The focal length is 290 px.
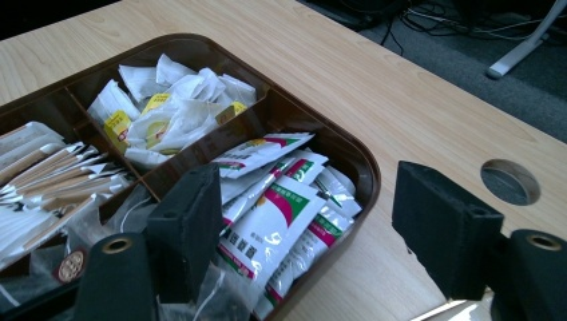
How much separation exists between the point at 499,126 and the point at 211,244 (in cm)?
33.5

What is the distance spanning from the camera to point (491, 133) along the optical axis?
298 millimetres

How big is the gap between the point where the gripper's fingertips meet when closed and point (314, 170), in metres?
0.10

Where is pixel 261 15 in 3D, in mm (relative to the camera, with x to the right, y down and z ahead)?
(-32, -213, 425)

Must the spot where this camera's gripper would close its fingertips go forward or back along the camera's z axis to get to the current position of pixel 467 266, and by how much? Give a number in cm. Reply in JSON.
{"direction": "back", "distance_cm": 4.4}

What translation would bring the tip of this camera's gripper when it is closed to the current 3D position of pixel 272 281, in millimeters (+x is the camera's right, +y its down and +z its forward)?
(-15, 65, 59)

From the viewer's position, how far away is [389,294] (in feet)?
0.68

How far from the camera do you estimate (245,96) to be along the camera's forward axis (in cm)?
26.8

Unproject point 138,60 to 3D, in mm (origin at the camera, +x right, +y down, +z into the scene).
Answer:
(-138, -95, 276)

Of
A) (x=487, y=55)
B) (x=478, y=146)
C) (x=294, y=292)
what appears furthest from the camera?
(x=487, y=55)

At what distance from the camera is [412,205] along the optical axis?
0.288ft

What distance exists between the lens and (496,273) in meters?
0.07

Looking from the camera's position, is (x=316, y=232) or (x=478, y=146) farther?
(x=478, y=146)

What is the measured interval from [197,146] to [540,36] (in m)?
1.86

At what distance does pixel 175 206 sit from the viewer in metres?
0.07

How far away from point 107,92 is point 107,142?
55mm

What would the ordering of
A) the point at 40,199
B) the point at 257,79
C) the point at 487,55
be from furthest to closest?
1. the point at 487,55
2. the point at 257,79
3. the point at 40,199

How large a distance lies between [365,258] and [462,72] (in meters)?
1.45

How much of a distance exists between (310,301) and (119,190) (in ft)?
0.50

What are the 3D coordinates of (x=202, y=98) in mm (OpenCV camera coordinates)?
(-72, -55, 259)

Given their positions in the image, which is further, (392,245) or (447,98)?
(447,98)

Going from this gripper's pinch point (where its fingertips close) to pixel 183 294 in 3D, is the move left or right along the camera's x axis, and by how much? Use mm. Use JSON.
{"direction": "left", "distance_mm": 32}

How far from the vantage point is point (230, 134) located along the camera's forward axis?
24.1cm

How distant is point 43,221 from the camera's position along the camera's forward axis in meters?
0.18

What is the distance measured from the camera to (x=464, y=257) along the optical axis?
0.07 m

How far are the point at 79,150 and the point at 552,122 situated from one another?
1570 millimetres

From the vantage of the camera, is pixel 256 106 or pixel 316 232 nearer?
pixel 316 232
